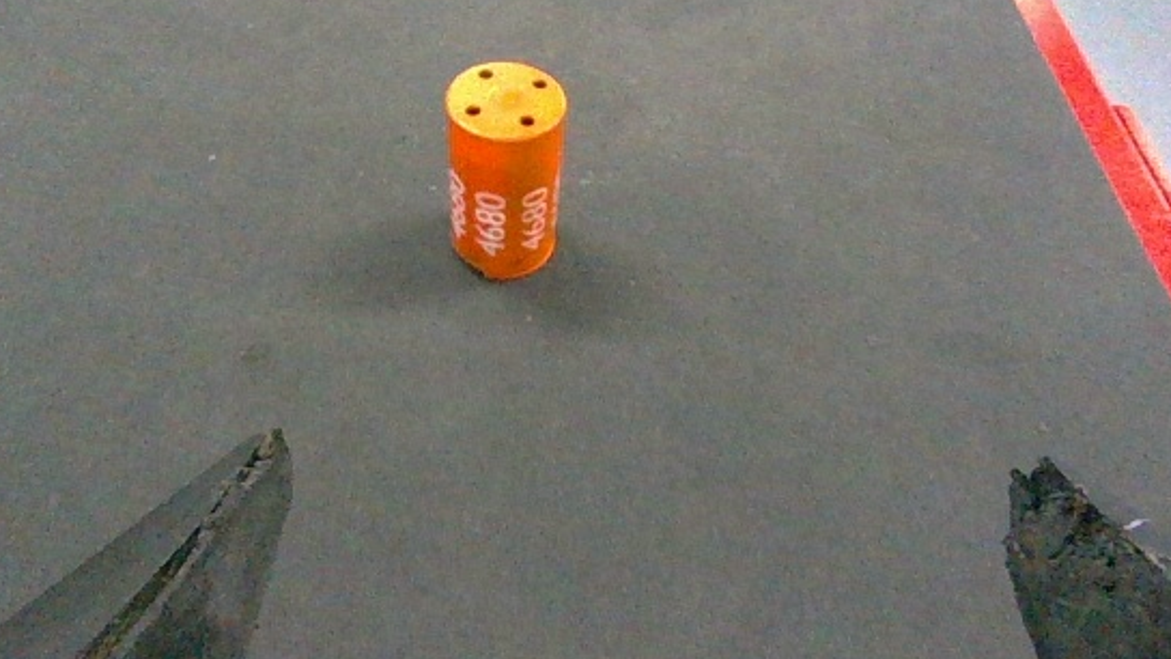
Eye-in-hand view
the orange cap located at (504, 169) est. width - 4.2 centimeters
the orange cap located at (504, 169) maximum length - 8.9 centimeters
